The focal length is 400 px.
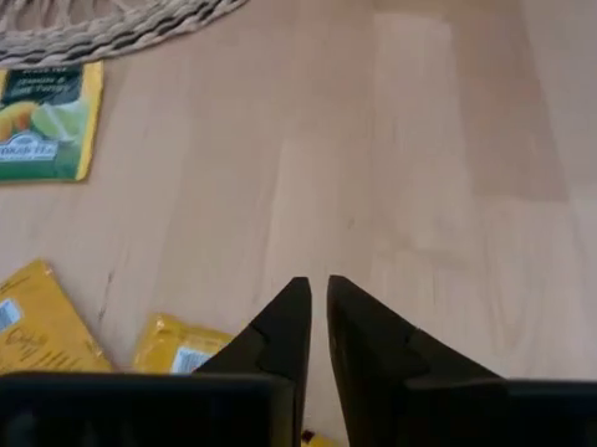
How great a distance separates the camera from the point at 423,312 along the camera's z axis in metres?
0.170

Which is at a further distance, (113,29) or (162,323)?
(113,29)

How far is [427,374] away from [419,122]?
0.589ft

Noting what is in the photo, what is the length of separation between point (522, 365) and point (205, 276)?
13.3 centimetres

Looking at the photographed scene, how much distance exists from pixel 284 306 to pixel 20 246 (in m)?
0.152

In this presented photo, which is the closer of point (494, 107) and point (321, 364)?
point (321, 364)

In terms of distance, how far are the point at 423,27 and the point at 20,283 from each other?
0.844ft

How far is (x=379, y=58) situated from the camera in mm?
236

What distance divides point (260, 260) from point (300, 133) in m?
0.073

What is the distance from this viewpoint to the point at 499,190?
199mm

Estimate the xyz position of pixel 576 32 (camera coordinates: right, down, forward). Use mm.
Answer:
(167, -115, 252)

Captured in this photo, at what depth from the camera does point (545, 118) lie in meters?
0.221

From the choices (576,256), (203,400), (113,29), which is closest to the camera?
(203,400)

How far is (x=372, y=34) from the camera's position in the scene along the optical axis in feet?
0.805

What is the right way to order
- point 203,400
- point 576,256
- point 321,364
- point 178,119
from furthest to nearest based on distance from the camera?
point 178,119
point 576,256
point 321,364
point 203,400

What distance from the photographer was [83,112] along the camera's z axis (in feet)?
0.676

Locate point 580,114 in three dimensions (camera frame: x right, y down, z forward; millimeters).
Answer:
(150, -58, 223)

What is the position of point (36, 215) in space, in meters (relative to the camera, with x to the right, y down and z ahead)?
(-0.123, -0.004, 0.181)

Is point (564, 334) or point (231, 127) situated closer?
point (564, 334)

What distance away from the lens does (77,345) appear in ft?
0.499

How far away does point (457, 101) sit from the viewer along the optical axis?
22.4 centimetres

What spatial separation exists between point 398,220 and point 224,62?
134mm

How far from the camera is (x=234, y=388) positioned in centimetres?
3.5
